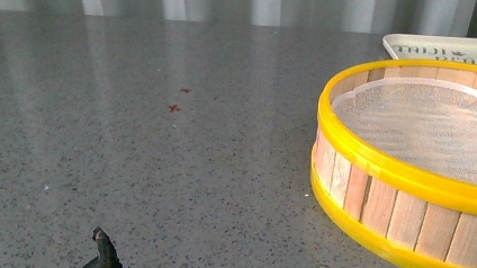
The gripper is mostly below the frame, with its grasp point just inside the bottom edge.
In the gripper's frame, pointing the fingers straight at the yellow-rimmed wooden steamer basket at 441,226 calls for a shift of 0.090 m right and 0.083 m down.
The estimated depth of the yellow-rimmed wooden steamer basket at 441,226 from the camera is 0.250 m.
